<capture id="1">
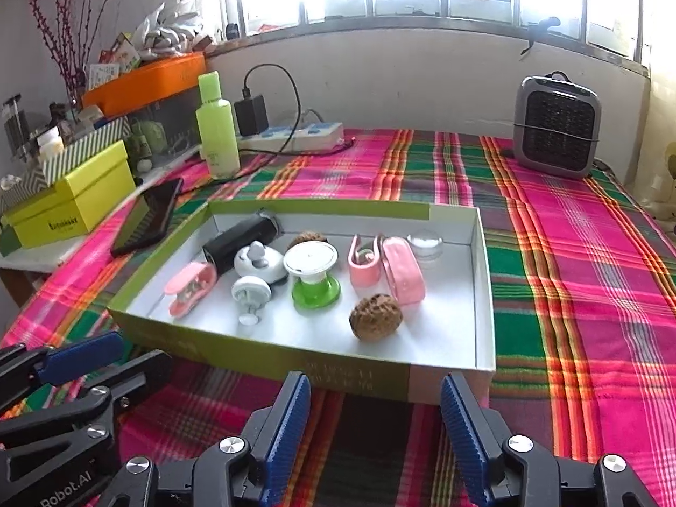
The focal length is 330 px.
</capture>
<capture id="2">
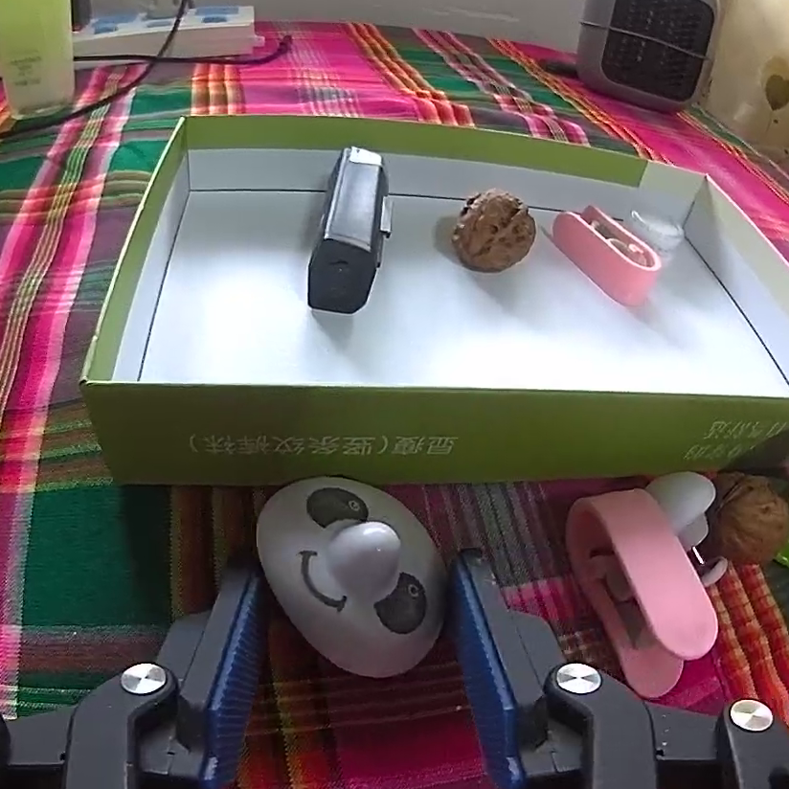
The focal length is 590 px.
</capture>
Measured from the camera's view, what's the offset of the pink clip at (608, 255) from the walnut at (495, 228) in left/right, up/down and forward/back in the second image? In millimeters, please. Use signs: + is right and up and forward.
(47, -4, 11)
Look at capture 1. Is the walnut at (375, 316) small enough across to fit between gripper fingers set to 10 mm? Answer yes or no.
No
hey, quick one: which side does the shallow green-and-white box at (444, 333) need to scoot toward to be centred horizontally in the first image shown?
left
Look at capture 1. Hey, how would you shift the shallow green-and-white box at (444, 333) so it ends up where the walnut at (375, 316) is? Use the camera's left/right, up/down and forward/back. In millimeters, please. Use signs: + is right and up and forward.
(-41, 11, -17)
